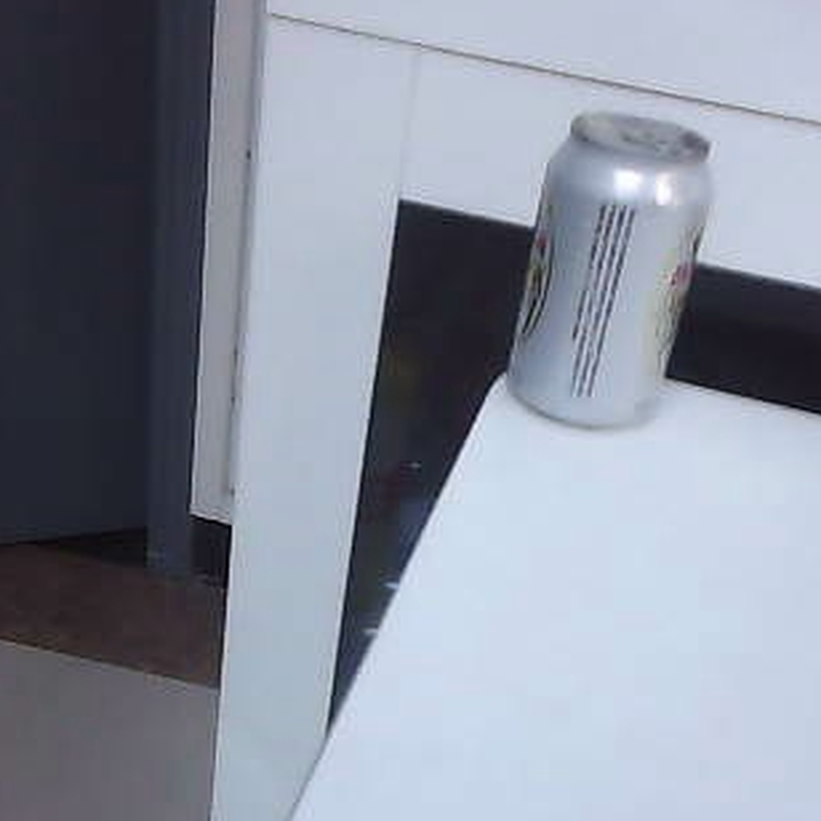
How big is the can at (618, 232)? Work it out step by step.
Real size ≈ 12.2 cm
Edges: (580, 424), (641, 118)
Size in the image = sqrt((641 - 580)^2 + (424 - 118)^2) = 312 px
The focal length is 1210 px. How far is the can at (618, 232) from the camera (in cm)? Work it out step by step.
Distance = focal length * real size / size in the image = 1210 * 12.2 / 312 = 47.3 cm
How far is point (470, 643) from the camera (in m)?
0.37
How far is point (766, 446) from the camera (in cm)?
50.8
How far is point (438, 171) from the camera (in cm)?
56.1
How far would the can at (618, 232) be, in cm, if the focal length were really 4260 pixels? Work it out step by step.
Distance = focal length * real size / size in the image = 4260 * 12.2 / 312 = 166.6 cm
